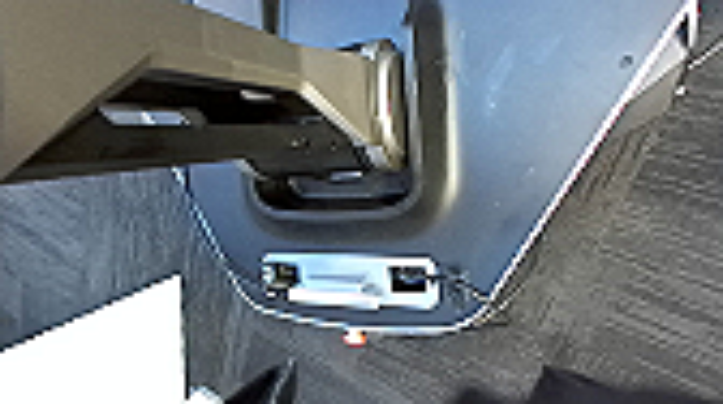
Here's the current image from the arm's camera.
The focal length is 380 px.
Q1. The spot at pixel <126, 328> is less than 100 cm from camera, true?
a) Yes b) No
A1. a

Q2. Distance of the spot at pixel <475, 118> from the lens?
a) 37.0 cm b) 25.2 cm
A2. a

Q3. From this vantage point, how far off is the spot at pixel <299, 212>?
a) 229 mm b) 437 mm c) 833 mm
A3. b

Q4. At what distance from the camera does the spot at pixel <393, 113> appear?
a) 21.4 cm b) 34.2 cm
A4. b

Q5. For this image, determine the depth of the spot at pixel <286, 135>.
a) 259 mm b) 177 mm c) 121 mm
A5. a

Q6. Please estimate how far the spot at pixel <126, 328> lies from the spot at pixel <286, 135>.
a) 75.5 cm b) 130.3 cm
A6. a

